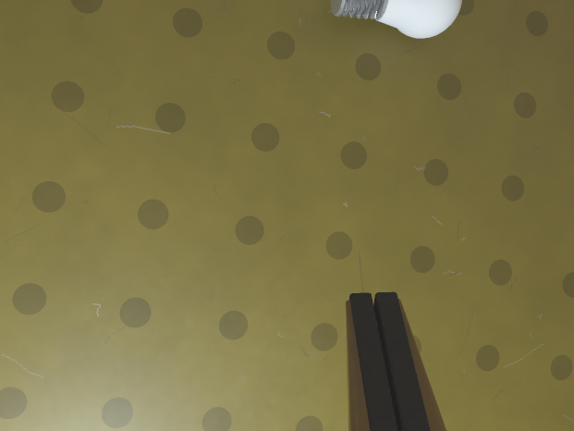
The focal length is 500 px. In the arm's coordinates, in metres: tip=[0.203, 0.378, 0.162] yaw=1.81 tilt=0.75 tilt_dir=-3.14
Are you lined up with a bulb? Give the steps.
Bulb: at (401, 6)
Spot straight below the gripper: (264, 255)
Gap right in the image ≈ 0.075 m
Gap up in the image ≈ 0.136 m
Image right, in the arm's axes = (cos(yaw), sin(yaw)) = (cos(1.81), sin(1.81)) = (-0.237, 0.972)
Image up, in the arm's axes = (-sin(yaw), cos(yaw)) = (-0.972, -0.237)
Move = gap right * image right + gap up * image up = 0.075 * (-0.237, 0.972) + 0.136 * (-0.972, -0.237) = (-0.150, 0.041) m
New position = tip + move = (0.203, 0.378) + (-0.150, 0.041) = (0.053, 0.419) m
Length of the move = sqrt((-0.150)^2 + 0.041^2) = 0.156 m
Lined up (within 0.02 m)? 0.156 >= 0.02, so no
